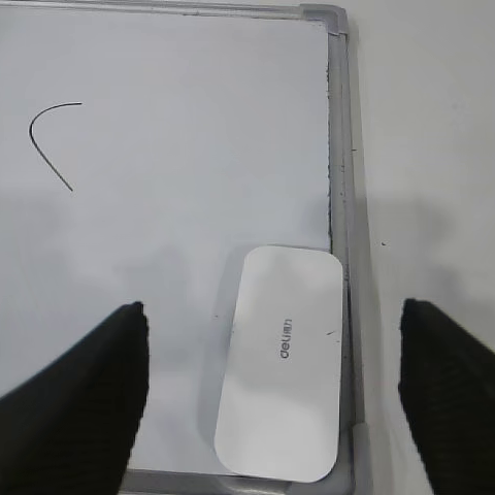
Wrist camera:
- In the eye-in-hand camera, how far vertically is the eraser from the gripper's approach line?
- 111 millimeters down
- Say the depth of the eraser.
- 282 millimeters
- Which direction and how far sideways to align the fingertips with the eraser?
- 7 millimeters to the right
